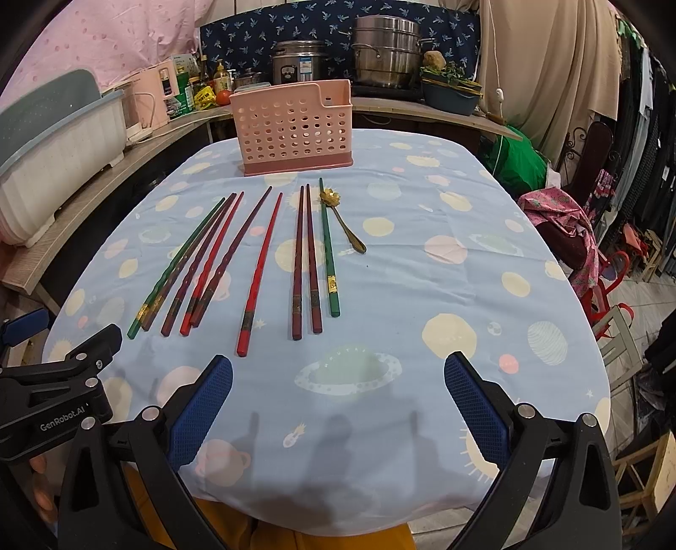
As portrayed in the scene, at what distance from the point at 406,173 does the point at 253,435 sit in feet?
1.312

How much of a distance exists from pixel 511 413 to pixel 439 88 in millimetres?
992

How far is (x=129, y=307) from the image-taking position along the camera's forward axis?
217 mm

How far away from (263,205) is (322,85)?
0.766 ft

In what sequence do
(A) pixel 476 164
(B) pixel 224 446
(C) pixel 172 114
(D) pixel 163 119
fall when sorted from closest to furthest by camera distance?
(B) pixel 224 446 < (A) pixel 476 164 < (D) pixel 163 119 < (C) pixel 172 114

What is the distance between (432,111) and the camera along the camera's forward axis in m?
0.706

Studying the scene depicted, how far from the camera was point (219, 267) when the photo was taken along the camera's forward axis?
247mm

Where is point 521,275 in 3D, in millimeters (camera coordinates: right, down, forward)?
(200, -10, 238)

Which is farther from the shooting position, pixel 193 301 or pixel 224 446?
pixel 193 301

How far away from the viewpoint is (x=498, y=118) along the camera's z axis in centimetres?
75.0

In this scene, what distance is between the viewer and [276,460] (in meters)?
0.137

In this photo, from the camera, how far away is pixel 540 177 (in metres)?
0.816

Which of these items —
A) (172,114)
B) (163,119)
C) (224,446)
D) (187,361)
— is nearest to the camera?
(224,446)

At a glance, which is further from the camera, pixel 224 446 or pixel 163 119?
pixel 163 119

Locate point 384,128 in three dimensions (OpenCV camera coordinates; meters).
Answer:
(0.158, -0.555, 0.807)

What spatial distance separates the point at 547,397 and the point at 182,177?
24.99 inches

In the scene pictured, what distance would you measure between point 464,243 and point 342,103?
0.308 meters

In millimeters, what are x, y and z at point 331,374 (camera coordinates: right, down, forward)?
(-6, 64, 179)

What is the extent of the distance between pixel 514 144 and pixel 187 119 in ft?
3.970

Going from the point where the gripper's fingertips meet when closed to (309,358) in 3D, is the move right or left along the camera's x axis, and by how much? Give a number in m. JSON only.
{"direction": "left", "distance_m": 0.023}

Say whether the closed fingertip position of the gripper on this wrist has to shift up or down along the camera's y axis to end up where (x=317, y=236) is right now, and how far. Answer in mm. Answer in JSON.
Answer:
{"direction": "up", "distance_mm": 88}

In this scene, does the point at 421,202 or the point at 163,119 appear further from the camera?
the point at 163,119

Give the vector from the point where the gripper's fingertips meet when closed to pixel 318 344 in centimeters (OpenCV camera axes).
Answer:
(-1.7, 0.9, 6.7)

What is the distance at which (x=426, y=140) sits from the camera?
0.531 metres

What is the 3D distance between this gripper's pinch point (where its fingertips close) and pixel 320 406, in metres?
0.059

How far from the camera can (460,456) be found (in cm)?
13.4

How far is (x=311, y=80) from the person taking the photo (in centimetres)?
84.3
